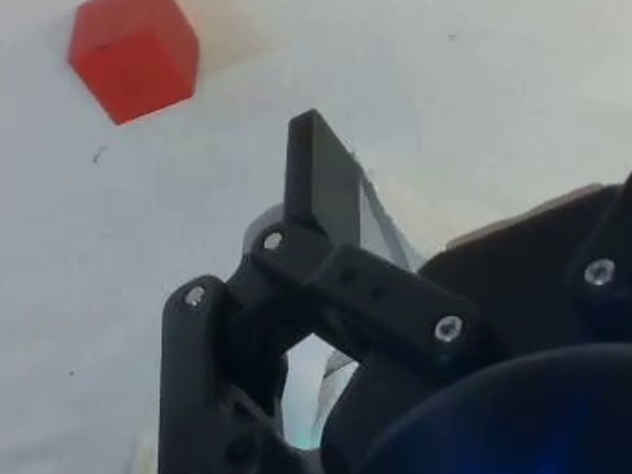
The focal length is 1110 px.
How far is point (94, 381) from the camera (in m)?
0.83
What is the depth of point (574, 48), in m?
0.65
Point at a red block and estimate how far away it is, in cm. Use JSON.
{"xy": [133, 45], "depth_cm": 56.7}
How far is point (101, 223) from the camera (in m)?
0.72
